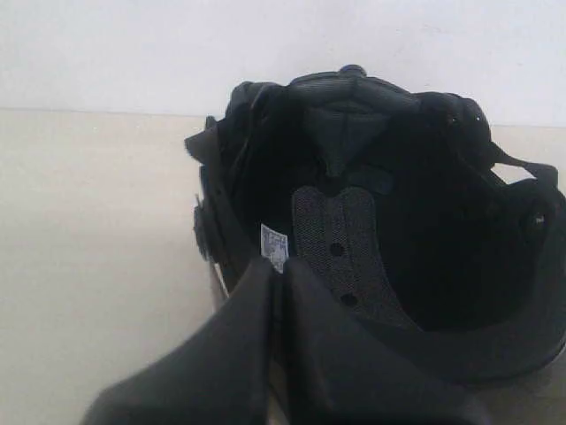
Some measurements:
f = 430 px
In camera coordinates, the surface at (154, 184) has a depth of 51.5cm.
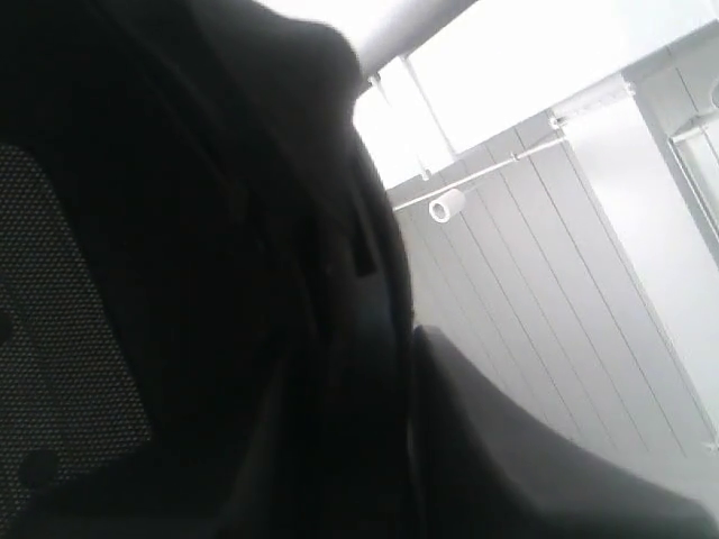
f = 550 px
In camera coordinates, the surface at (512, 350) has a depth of 410.4cm.
